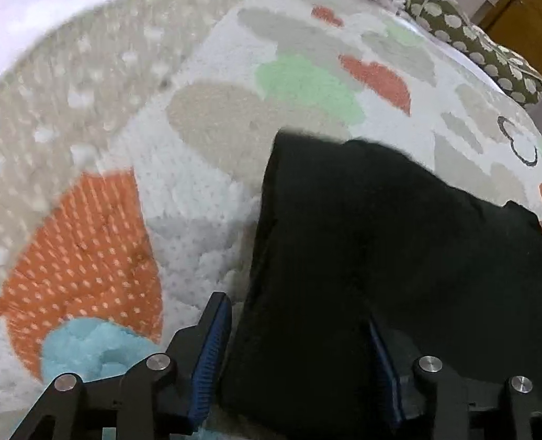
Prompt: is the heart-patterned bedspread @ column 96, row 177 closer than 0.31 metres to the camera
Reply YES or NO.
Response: YES.

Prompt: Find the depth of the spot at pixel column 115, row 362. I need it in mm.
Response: Approximately 102 millimetres.

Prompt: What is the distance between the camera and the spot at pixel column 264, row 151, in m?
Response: It's roughly 0.19 metres from the lens.

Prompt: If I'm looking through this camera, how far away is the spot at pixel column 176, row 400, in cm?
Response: Approximately 7 centimetres.

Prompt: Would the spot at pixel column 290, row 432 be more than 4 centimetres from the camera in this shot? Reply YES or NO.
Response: YES.

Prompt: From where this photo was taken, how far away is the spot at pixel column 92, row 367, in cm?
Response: Its depth is about 10 centimetres.

